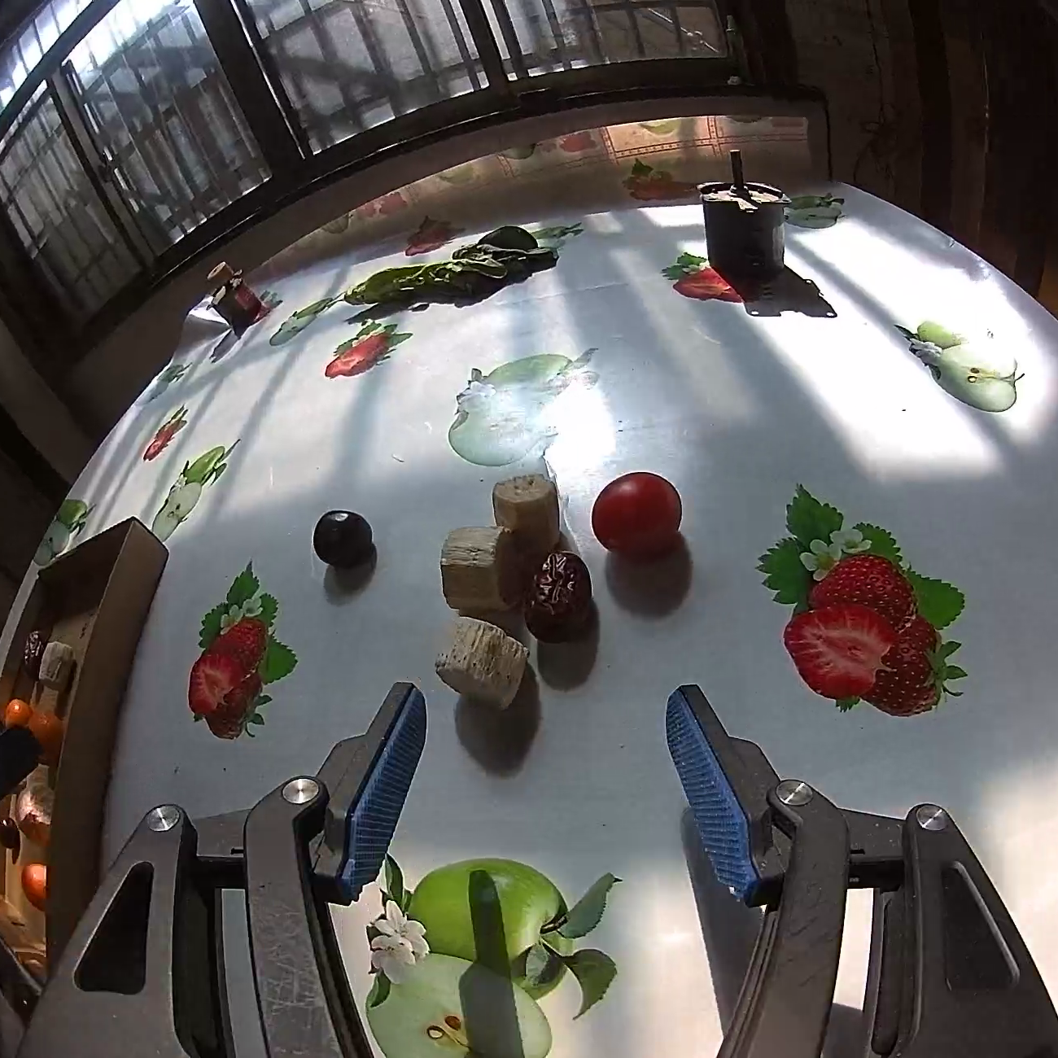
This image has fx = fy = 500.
- If the beige chunk at (x=480, y=662) is tapped gently on its left side as the camera sees it, so it shifts a bit, are the red fruit at (x=837, y=644) and the beige chunk at (x=480, y=662) closer together or further apart afterwards?
A: closer together
B: further apart
- A
- After swapping the dark round fruit at (x=340, y=538) with the red fruit at (x=837, y=644), is the red fruit at (x=837, y=644) on the right or left side of the dark round fruit at (x=340, y=538), as seen by the camera?
A: right
B: left
- B
